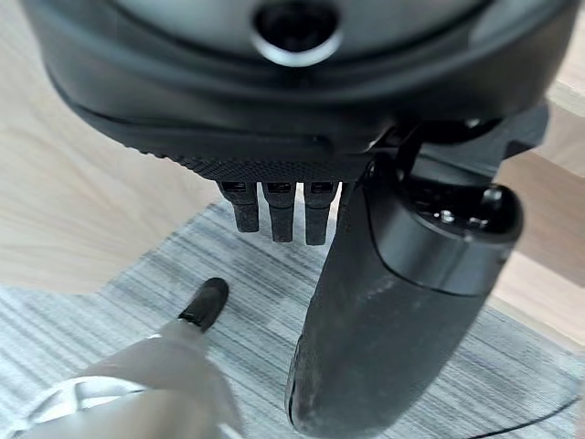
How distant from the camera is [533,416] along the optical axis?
1.830 ft

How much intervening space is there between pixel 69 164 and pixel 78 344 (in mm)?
467

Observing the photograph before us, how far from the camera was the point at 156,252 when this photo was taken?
600mm

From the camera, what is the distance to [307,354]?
9.0cm

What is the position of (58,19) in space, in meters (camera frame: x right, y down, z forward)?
(-0.037, -0.031, 0.040)

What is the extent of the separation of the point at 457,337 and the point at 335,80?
0.060 meters

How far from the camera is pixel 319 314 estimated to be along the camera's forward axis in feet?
0.265

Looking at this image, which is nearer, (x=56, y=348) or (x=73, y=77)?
(x=73, y=77)

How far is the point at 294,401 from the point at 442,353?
0.063m

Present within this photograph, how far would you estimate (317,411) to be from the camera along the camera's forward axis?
0.311ft

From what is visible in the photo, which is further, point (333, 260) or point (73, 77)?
point (333, 260)

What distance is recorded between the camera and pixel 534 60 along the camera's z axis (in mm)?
43

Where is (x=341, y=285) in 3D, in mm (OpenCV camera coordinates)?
(9, 14, 68)

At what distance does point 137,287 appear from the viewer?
1.915ft

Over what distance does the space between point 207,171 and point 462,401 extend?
69.1 cm

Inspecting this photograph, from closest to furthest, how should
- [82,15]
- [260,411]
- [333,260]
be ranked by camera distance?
[82,15]
[333,260]
[260,411]

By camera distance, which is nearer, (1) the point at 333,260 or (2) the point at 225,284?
(1) the point at 333,260

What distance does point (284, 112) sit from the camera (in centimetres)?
5.0

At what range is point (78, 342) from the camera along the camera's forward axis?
555mm

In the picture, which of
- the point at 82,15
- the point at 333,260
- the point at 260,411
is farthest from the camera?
the point at 260,411

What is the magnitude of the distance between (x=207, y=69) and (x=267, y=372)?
1.972 ft

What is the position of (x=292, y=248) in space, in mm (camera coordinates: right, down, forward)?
(-30, 41, 613)

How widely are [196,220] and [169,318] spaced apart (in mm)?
212
